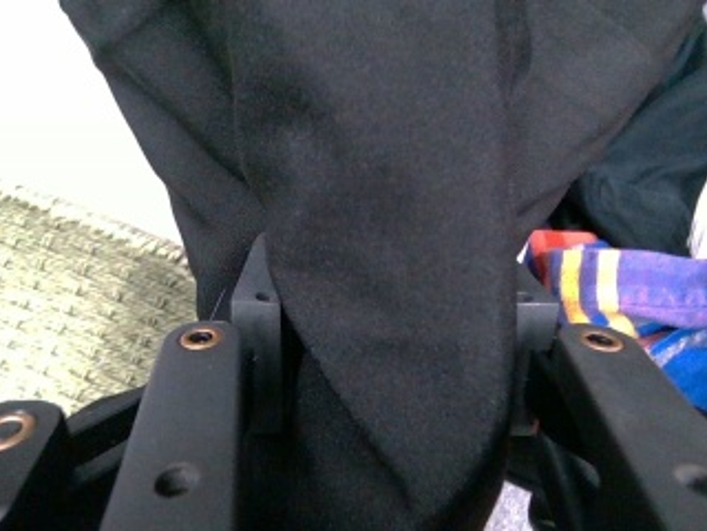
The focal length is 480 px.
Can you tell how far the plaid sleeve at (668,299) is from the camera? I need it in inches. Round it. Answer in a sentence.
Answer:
It's roughly 11 inches from the lens.
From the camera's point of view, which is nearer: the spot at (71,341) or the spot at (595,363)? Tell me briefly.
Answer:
The spot at (595,363).
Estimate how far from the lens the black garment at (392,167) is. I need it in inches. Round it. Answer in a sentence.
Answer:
I'd estimate 3 inches.
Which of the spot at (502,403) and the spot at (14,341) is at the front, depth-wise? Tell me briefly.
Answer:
The spot at (502,403), by the look of it.
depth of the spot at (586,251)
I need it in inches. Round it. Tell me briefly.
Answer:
About 12 inches.
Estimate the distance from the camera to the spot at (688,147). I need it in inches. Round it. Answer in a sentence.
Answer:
The camera is 15 inches from the spot at (688,147).
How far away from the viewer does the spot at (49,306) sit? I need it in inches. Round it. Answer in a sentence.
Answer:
It's roughly 12 inches from the lens.
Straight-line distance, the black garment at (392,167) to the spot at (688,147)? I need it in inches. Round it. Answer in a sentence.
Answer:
I get 15 inches.
